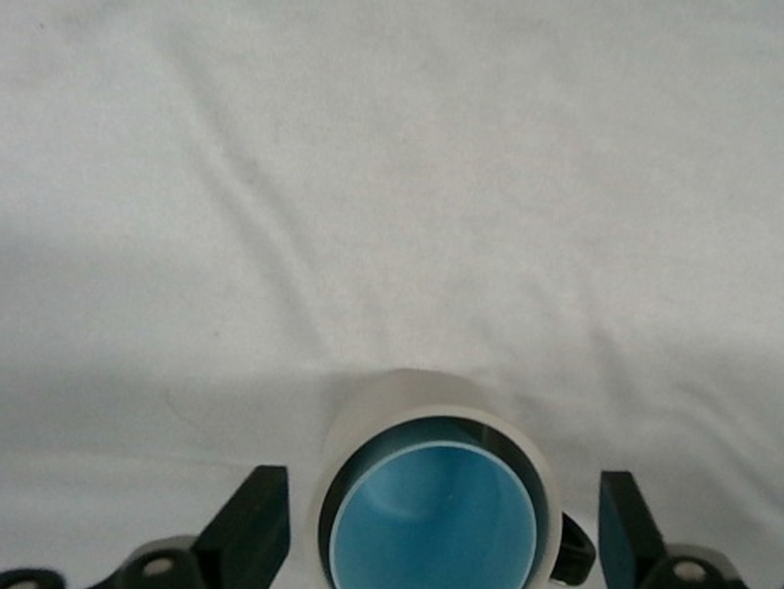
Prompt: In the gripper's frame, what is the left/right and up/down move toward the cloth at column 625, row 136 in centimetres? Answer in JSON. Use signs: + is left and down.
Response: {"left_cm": -8.1, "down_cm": -11.1}

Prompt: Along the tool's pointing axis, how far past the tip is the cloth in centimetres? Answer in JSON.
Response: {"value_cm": 18.2}

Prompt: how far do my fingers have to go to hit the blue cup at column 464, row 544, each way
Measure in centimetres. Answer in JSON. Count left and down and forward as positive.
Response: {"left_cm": -0.1, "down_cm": 6.3, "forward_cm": 10.0}

